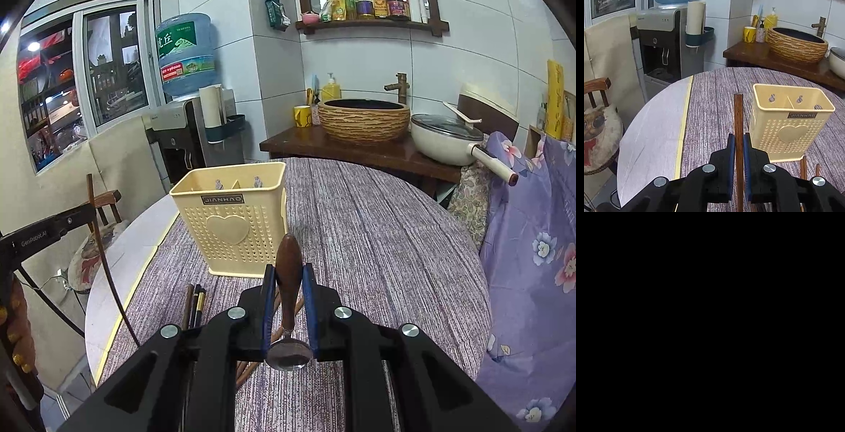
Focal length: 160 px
[INFO] distance camera to the woven basin at pixel [798, 46]: 66.2 cm.
[INFO] greater camera distance (the cream perforated utensil holder at pixel [790, 126], pixel [838, 79]): Pixel [838, 79].
[INFO] depth reading for pixel [771, 118]: 22.3 cm.
[INFO] larger camera distance pixel [715, 51] or pixel [801, 76]: Pixel [715, 51].
[INFO] distance from camera to pixel [812, 133]: 24.6 cm.
[INFO] pixel [693, 145] vs pixel [707, 171] nearer: Pixel [707, 171].
[INFO] real distance pixel [812, 133] to the woven basin at pixel [798, 46]: 59.0 cm.
